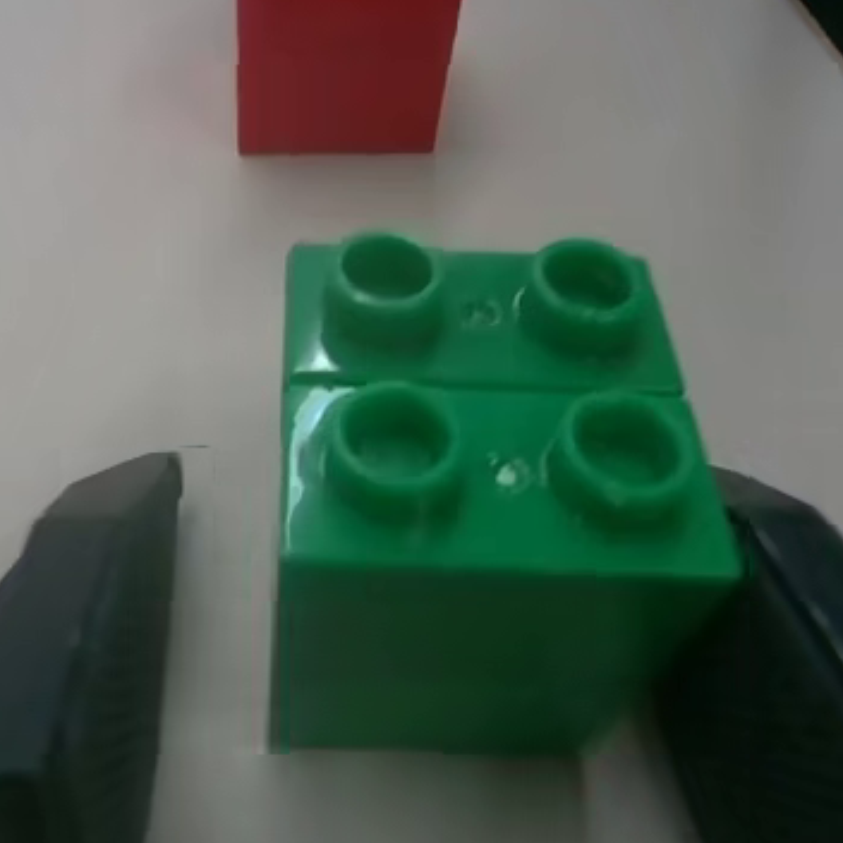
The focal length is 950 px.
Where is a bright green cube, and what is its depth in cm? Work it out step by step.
Position in the image: (494, 494)
Opposite edges: (281, 562), (738, 576)
Span in the image = sqrt((738 - 281)^2 + (576 - 562)^2) = 457 px
Actual span ≈ 3.2 cm
Depth = focal length * actual span / span in the image = 950 * 3.2 / 457 = 6.7 cm
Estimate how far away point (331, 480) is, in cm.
7.0
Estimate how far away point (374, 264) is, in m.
0.086
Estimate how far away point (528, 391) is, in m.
0.078
